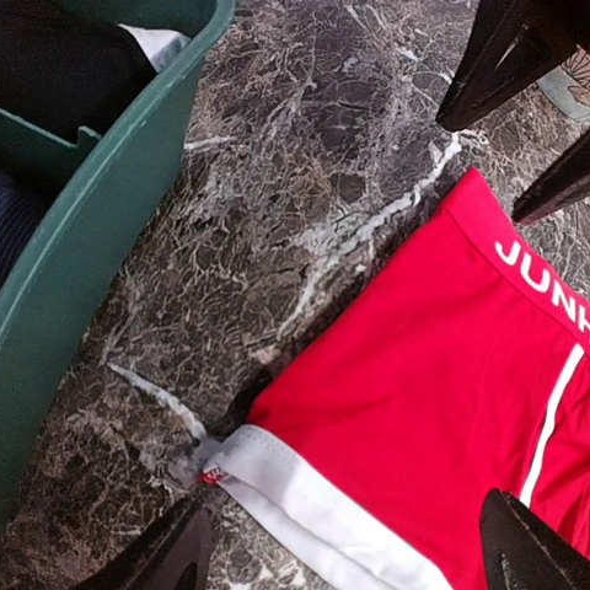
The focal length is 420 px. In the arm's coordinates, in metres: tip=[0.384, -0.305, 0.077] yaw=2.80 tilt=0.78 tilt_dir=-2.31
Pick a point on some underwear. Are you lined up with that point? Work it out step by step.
Underwear: at (467, 377)
Going straight down, the gripper lands at: (297, 490)
Gap right in the image ~ 0.078 m
Gap up in the image ~ 0.041 m
Image right, in the arm's axes = (cos(yaw), sin(yaw)) = (cos(2.80), sin(2.80)) = (-0.942, 0.335)
Image up, in the arm's axes = (-sin(yaw), cos(yaw)) = (-0.335, -0.942)
Move = gap right * image right + gap up * image up = 0.078 * (-0.942, 0.335) + 0.041 * (-0.335, -0.942) = (-0.087, -0.012) m
Target = tip + move = (0.384, -0.305) + (-0.087, -0.012) = (0.297, -0.317) m
Distance to move = sqrt((-0.087)**2 + (-0.012)**2) = 0.088 m
Lined up (within 0.02 m)? 0.088 >= 0.02, so no
